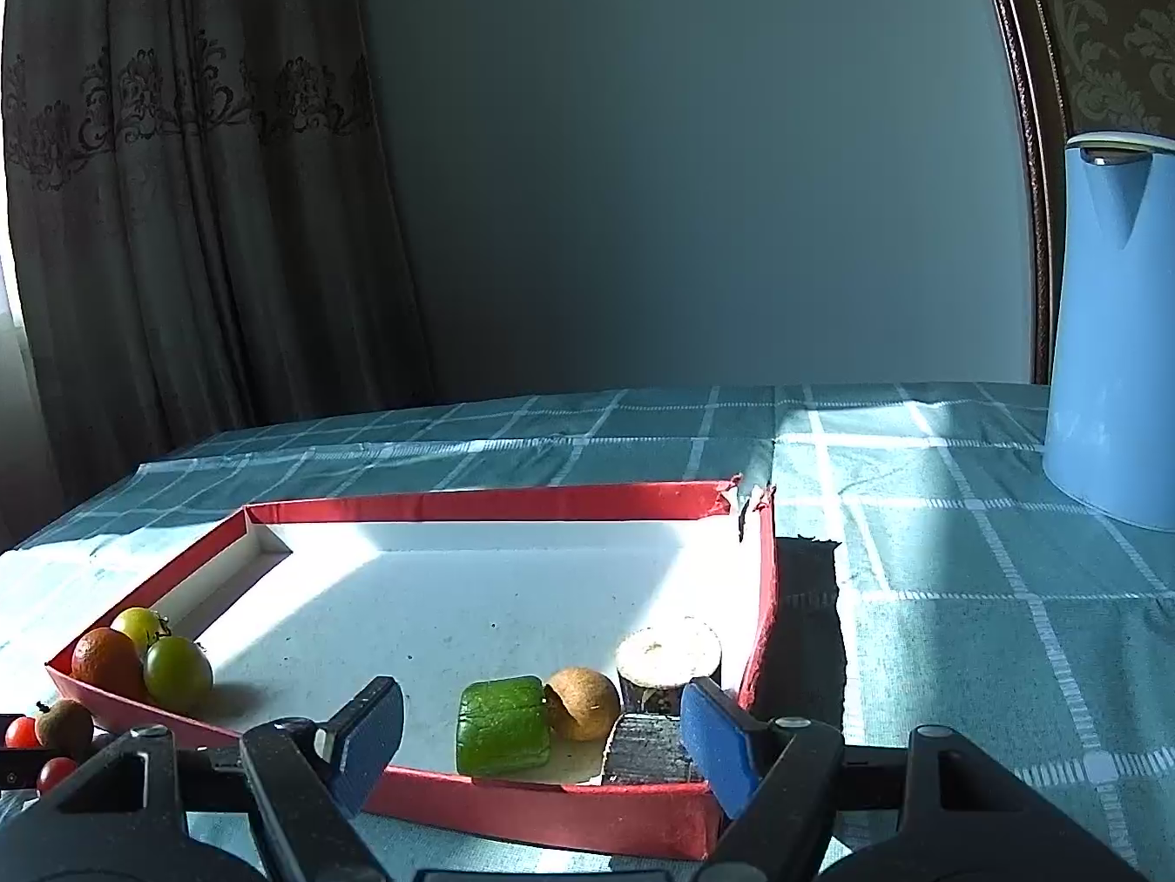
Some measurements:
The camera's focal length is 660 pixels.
If the brown kiwi-like fruit at (581, 698) stays put and the red tomato at (24, 729) is nudged sideways toward it, is the red tomato at (24, 729) nudged right or left? Answer in JSON.
=> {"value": "right"}
Putting the red tomato at (24, 729) into the spot the brown kiwi-like fruit at (581, 698) currently occupies means moving it which way in the image, left or right? Answer in JSON.
=> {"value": "right"}
